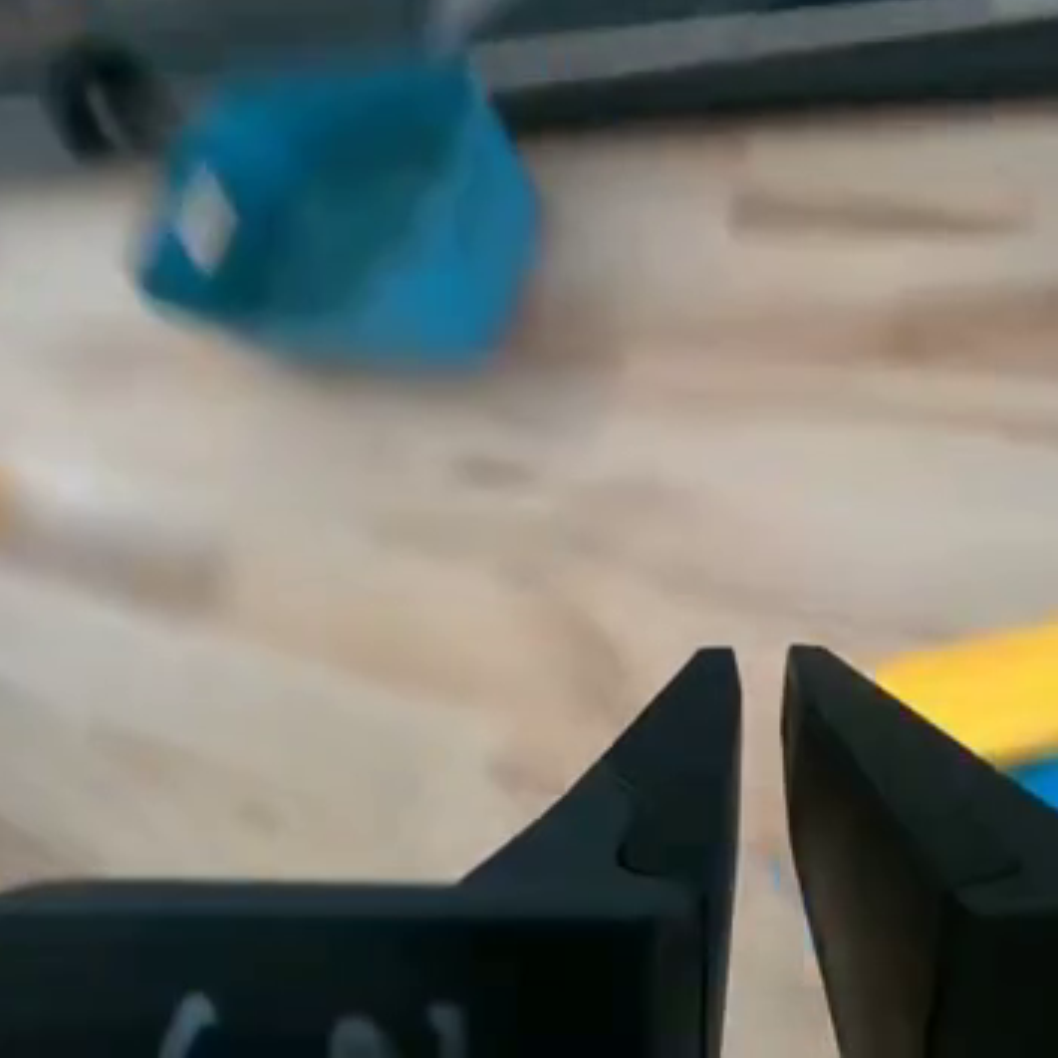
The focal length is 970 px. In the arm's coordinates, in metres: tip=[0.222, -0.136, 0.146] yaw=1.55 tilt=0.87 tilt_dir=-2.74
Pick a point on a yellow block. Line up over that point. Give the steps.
Yellow block: at (993, 694)
Where the gripper would land: (989, 832)
Offset right in the picture ≈ 0.008 m
Offset up in the picture ≈ 0.027 m
Picture right, in the arm's axes = (cos(yaw), sin(yaw)) = (cos(1.55), sin(1.55)) = (0.021, 1.000)
Picture up, in the arm's axes = (-sin(yaw), cos(yaw)) = (-1.000, 0.021)
Move = offset right × picture right + offset up × picture up = 0.008 × (0.021, 1.000) + 0.027 × (-1.000, 0.021) = (-0.027, 0.009) m
New position = tip + move = (0.222, -0.136) + (-0.027, 0.009) = (0.195, -0.127) m
Length of the move = √((-0.027)² + 0.009²) = 0.028 m
Already lined up (within 0.02 m)? 0.028 ≥ 0.02, so no
